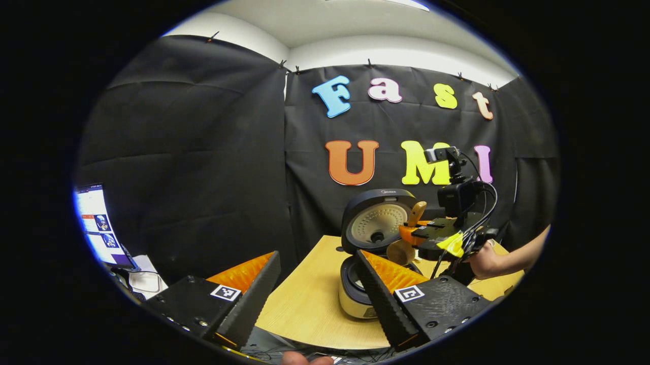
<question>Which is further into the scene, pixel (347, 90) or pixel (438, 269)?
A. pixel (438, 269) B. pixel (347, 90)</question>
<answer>B. pixel (347, 90)</answer>
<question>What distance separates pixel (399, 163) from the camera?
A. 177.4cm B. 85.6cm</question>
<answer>B. 85.6cm</answer>
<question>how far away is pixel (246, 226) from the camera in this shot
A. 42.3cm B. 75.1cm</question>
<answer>B. 75.1cm</answer>
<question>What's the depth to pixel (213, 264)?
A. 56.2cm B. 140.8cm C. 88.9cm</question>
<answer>A. 56.2cm</answer>
